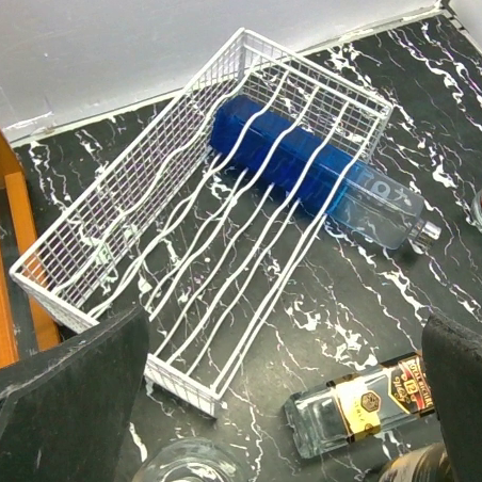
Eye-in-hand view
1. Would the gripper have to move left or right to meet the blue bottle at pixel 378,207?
right
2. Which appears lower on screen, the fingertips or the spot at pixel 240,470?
the spot at pixel 240,470
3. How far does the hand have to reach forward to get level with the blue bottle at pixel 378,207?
around 12.6 in
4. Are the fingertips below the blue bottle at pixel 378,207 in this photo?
yes
